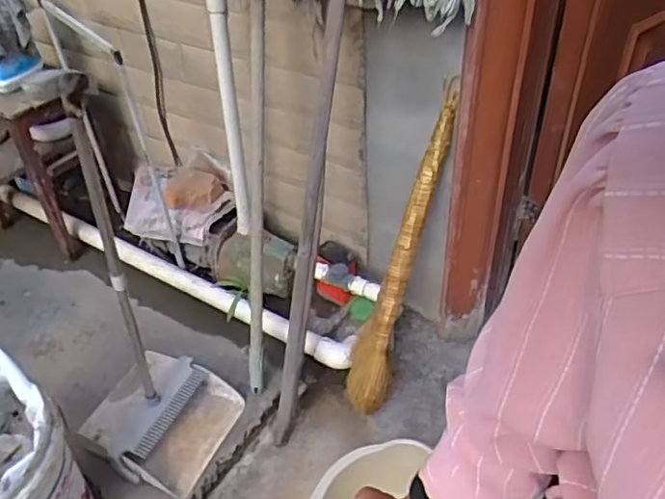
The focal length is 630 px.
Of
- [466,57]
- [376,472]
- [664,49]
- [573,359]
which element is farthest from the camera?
[664,49]

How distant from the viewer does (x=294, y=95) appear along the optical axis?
4.363ft

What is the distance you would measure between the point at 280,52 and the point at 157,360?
690 millimetres

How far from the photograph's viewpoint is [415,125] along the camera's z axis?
4.064 ft

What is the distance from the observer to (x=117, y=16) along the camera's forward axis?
1486mm

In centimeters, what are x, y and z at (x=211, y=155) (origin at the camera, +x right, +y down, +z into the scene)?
(-30.6, -23.8, 159.1)

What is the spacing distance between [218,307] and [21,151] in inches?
23.19

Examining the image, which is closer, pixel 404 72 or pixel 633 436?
pixel 633 436

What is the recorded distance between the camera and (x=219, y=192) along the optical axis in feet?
5.053

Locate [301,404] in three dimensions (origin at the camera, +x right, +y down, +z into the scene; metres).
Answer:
(-0.070, 0.347, 1.412)

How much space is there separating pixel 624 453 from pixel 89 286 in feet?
5.076

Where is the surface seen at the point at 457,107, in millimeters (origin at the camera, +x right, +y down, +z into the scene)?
(220, -250, 1106)

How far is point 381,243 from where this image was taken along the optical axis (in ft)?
4.807

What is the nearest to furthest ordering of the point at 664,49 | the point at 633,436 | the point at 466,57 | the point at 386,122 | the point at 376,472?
the point at 633,436
the point at 376,472
the point at 466,57
the point at 386,122
the point at 664,49

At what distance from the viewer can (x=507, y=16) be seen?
104.0 cm

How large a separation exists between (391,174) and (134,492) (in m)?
0.810

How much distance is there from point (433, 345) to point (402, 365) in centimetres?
9.3

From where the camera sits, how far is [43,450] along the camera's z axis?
0.941 metres

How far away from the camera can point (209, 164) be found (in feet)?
5.213

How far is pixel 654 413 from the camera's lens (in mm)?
244

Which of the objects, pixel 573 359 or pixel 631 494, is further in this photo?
pixel 573 359

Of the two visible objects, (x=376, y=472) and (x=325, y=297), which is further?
(x=325, y=297)

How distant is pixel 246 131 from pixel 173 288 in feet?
1.384
